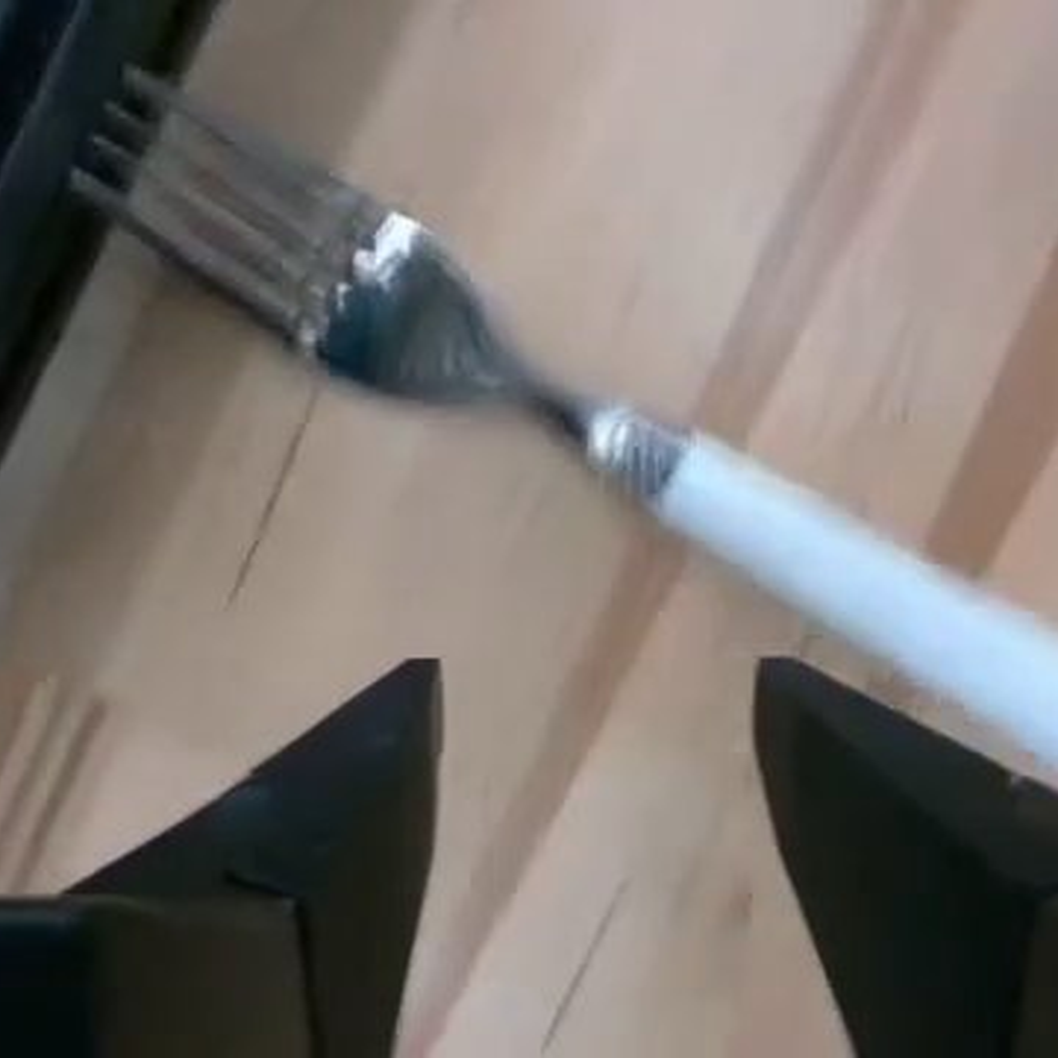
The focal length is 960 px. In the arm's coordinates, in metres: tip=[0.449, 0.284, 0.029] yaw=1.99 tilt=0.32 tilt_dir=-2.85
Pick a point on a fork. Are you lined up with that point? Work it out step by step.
Fork: at (318, 260)
Going straight down, the gripper lands at: (589, 667)
Offset right in the image ~ -0.036 m
Offset up in the image ~ 0.055 m
Image right, in the arm's axes = (cos(yaw), sin(yaw)) = (cos(1.99), sin(1.99)) = (-0.407, 0.913)
Image up, in the arm's axes = (-sin(yaw), cos(yaw)) = (-0.913, -0.407)
Move = offset right * image right + offset up * image up = -0.036 * (-0.407, 0.913) + 0.055 * (-0.913, -0.407) = (-0.036, -0.055) m
Target = tip + move = (0.449, 0.284) + (-0.036, -0.055) = (0.413, 0.229) m
Distance to move = sqrt((-0.036)**2 + (-0.055)**2) = 0.066 m
Lined up (within 0.02 m)? 0.066 >= 0.02, so no
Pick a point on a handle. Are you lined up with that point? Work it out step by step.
Handle: at (959, 636)
Going straight down, the gripper lands at: (589, 667)
Offset right in the image ~ 0.051 m
Offset up in the image ~ 0.005 m
Image right, in the arm's axes = (cos(yaw), sin(yaw)) = (cos(1.99), sin(1.99)) = (-0.407, 0.913)
Image up, in the arm's axes = (-sin(yaw), cos(yaw)) = (-0.913, -0.407)
Move = offset right * image right + offset up * image up = 0.051 * (-0.407, 0.913) + 0.005 * (-0.913, -0.407) = (-0.025, 0.045) m
Target = tip + move = (0.449, 0.284) + (-0.025, 0.045) = (0.424, 0.329) m
Distance to move = sqrt((-0.025)**2 + 0.045**2) = 0.051 m
Lined up (within 0.02 m)? 0.051 >= 0.02, so no
